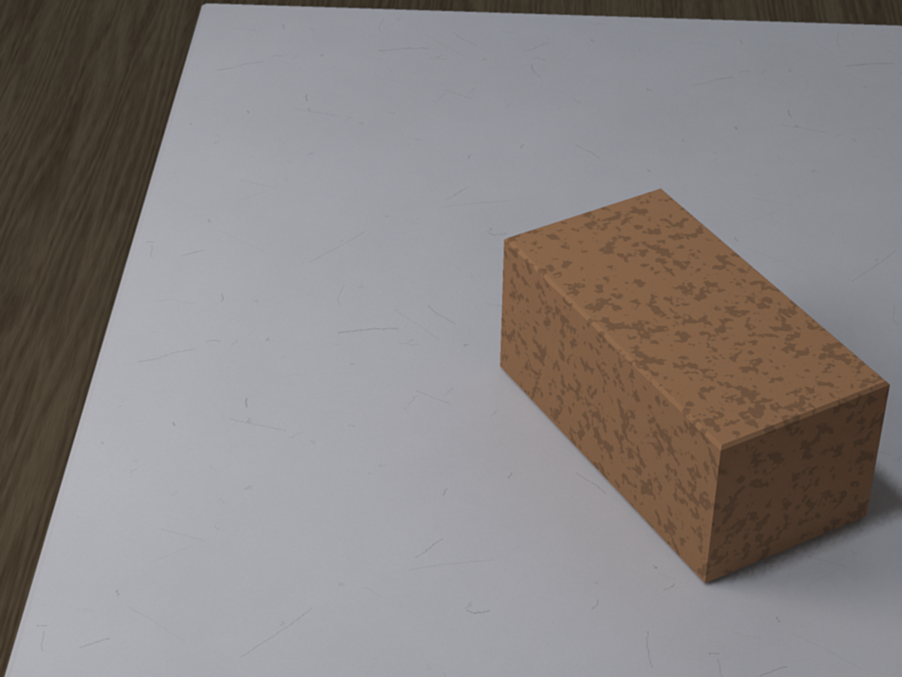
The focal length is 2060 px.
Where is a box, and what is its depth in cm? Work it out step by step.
Position in the image: (690, 381)
Edge pixels: (551, 223), (837, 526)
Size in the image = √((837 - 551)² + (526 - 223)²) = 417 px
True size ≈ 10.6 cm
Depth = focal length × true size / size in the image = 2060 × 10.6 / 417 = 52.4 cm
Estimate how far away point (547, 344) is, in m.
0.526
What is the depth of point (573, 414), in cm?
52.5
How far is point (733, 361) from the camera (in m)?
0.490
